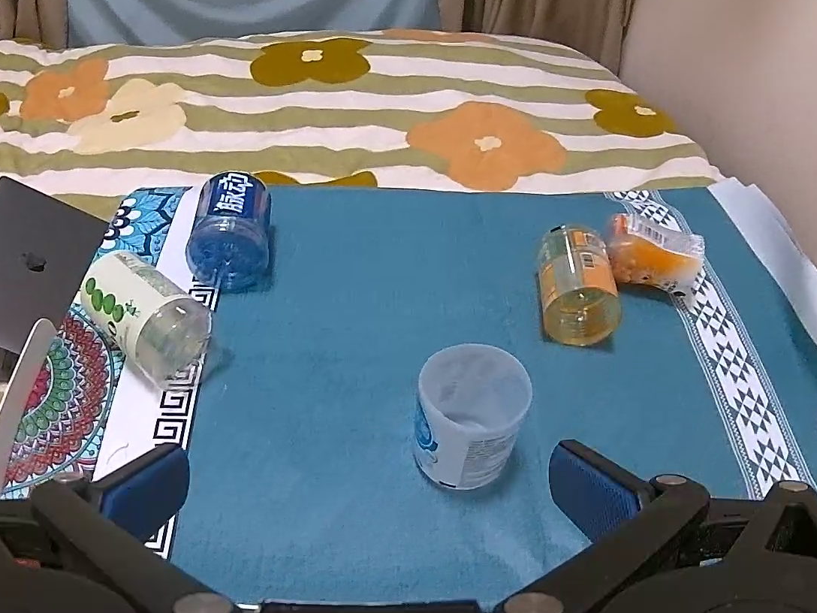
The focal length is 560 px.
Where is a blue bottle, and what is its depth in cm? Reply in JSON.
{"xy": [227, 243], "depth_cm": 41.7}
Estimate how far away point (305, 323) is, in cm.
42.7
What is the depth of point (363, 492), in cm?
33.4
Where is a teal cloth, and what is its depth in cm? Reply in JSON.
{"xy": [311, 501], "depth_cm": 33.0}
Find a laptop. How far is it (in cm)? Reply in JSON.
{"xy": [31, 247], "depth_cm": 66.7}
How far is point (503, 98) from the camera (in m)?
1.079
